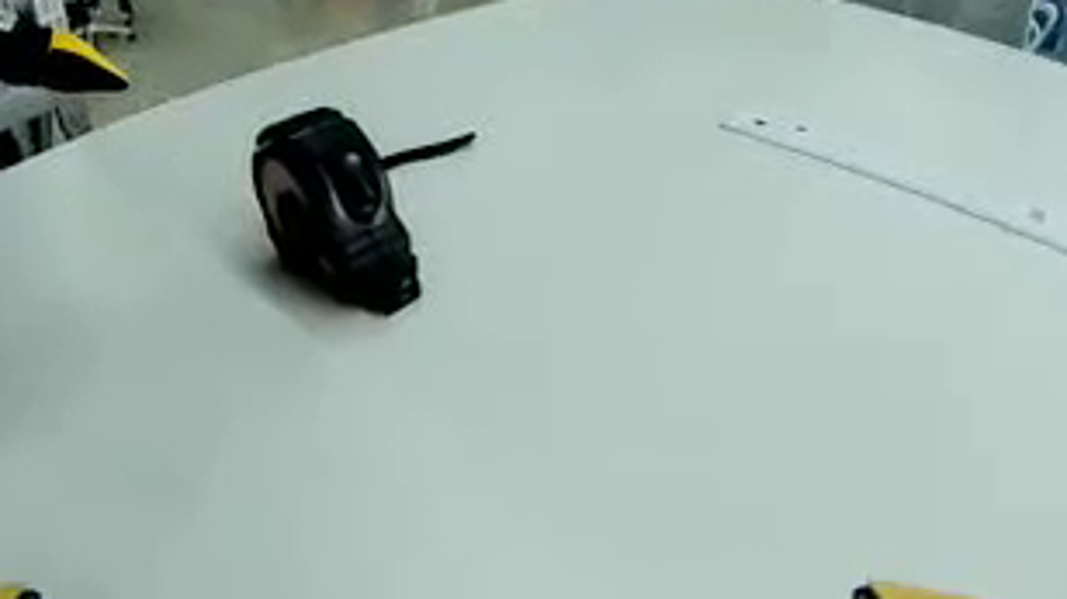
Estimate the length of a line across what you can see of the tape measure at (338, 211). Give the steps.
Actual size ≈ 8.2 cm
Edges: (315, 286), (364, 131)
Size in the image = sqrt((364 - 315)^2 + (286 - 131)^2) = 163 px
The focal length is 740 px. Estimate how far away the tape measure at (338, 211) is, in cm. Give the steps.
Depth = focal length * actual size / size in the image = 740 * 8.2 / 163 = 37.2 cm
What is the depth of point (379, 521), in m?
0.25
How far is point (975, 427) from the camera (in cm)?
25.4
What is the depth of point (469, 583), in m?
0.23
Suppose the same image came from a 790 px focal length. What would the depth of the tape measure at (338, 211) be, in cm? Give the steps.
Depth = focal length * actual size / size in the image = 790 * 8.2 / 163 = 39.7 cm
